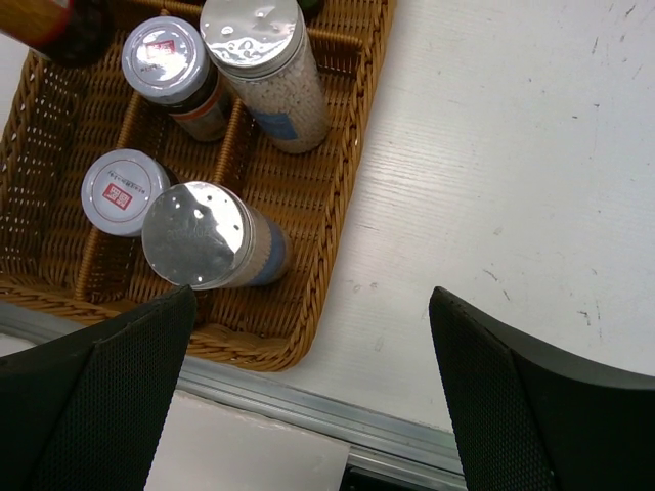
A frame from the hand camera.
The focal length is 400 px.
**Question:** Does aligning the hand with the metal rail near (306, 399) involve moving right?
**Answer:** no

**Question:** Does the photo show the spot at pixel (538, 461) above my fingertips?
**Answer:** no

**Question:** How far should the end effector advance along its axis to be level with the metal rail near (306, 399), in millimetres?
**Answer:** 41 mm

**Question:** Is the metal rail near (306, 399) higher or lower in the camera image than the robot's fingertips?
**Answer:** lower

